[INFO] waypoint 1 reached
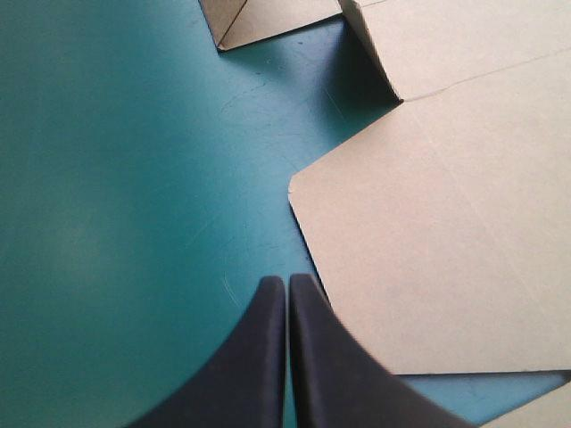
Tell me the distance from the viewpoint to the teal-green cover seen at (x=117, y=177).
approx. 28.1 centimeters
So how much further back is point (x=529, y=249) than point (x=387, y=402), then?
approx. 18.9 centimeters
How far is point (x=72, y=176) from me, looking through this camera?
approx. 28.3 centimeters
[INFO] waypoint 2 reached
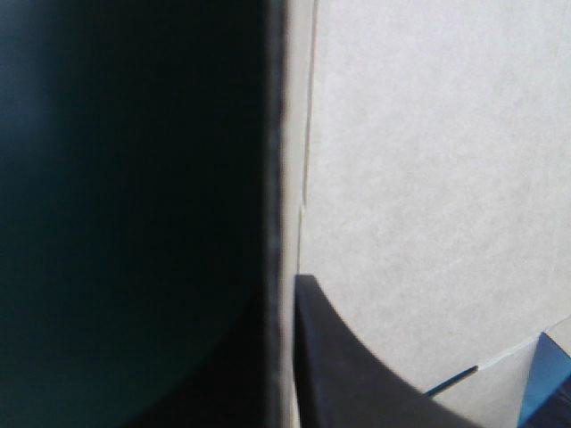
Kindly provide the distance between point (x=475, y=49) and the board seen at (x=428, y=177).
approx. 5.3 centimeters
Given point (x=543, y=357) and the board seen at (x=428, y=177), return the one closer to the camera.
the board seen at (x=428, y=177)
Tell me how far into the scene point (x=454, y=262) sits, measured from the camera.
approx. 21.2 centimeters
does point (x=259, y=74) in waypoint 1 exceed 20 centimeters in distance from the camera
yes
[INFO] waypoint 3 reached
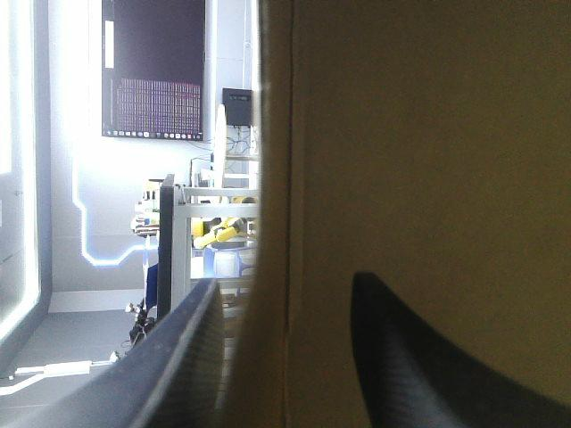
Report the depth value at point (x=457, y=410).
approx. 6.1 centimeters
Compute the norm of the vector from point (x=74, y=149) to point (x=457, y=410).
approx. 677.7 centimeters
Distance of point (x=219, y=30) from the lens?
approx. 604.3 centimeters
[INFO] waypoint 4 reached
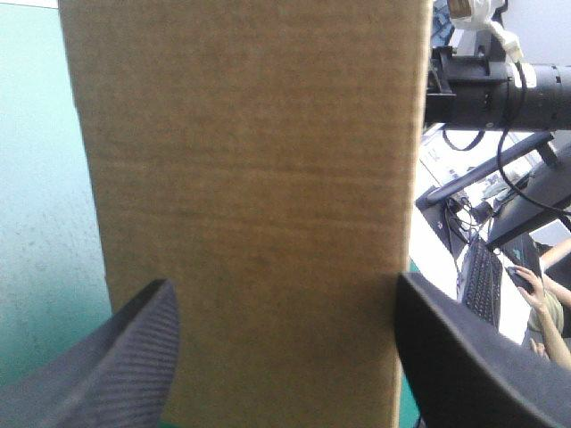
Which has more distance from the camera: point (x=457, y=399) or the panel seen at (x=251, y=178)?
the panel seen at (x=251, y=178)
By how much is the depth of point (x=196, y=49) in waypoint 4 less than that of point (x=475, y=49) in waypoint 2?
6.6 centimeters
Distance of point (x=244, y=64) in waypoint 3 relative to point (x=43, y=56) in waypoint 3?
approx. 260.4 centimeters
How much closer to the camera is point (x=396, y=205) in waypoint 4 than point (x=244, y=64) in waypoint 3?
607.0 centimeters
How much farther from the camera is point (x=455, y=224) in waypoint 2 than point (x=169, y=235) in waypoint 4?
7.5 centimeters
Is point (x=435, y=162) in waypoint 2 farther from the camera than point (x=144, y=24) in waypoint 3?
no
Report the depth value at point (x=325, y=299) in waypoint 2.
approx. 10.1 centimeters
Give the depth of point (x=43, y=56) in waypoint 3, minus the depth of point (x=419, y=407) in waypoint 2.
574.7 centimeters
